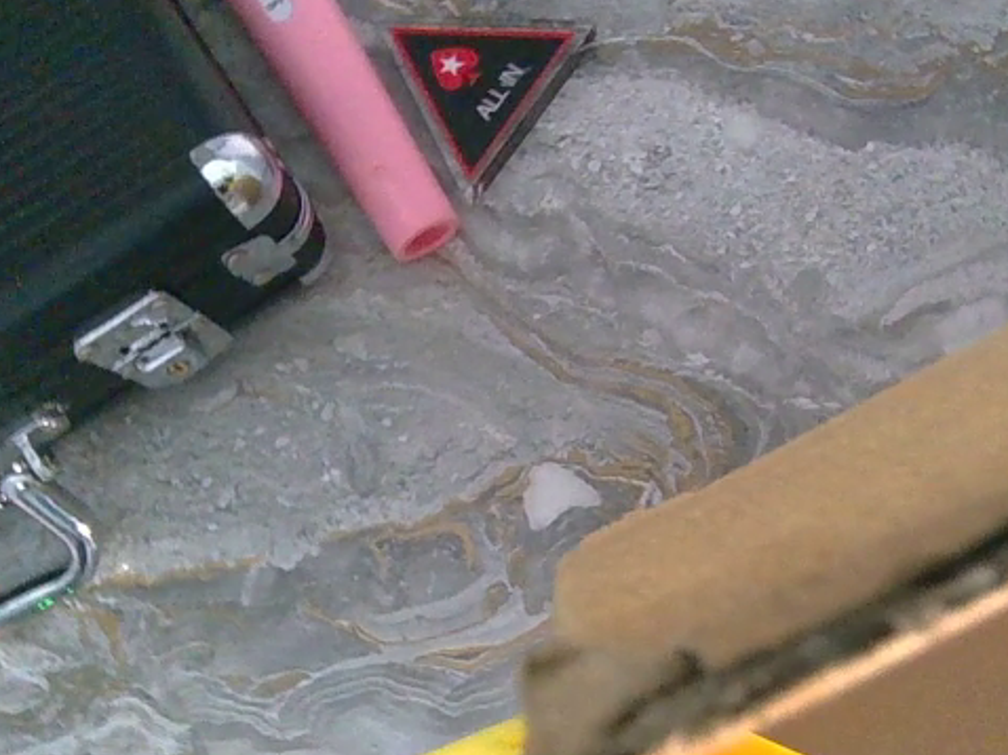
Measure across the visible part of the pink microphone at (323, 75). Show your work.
Actual size ≈ 2.4 cm
Edges: (294, 96), (364, 49)
Size in pixels = √((364 − 294)² + (96 − 49)²) = 84 px
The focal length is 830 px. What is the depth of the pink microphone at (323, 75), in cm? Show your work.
Distance from the camera = focal length × actual size ÷ size in pixels = 830 × 2.4 ÷ 84 = 23.7 cm
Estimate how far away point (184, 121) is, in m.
0.190
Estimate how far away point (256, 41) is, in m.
0.240
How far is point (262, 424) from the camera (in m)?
0.245
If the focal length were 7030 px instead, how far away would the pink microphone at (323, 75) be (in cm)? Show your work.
Distance from the camera = focal length × actual size ÷ size in pixels = 7030 × 2.4 ÷ 84 = 200.9 cm
